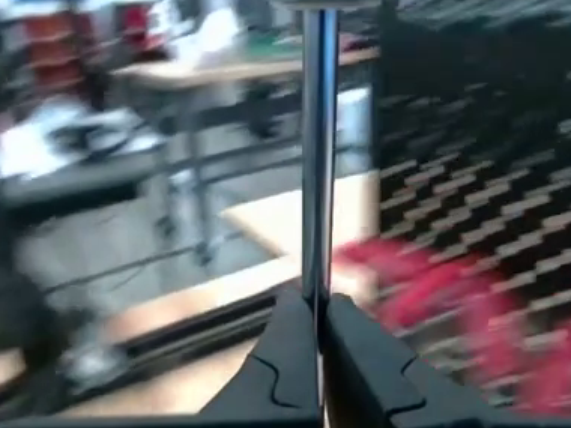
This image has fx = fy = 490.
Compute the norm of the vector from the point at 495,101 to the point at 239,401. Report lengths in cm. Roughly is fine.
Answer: About 26 centimetres, straight-line.
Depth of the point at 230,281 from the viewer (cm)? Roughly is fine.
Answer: It's roughly 80 centimetres from the lens.
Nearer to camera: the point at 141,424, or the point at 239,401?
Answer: That's the point at 141,424.
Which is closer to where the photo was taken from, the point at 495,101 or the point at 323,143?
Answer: I'd say the point at 323,143.
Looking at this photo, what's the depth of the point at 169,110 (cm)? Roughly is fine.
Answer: Estimated at 271 centimetres.
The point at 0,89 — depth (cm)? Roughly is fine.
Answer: I'd say 44 centimetres.
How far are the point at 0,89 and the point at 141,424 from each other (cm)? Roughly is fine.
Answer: Around 50 centimetres.
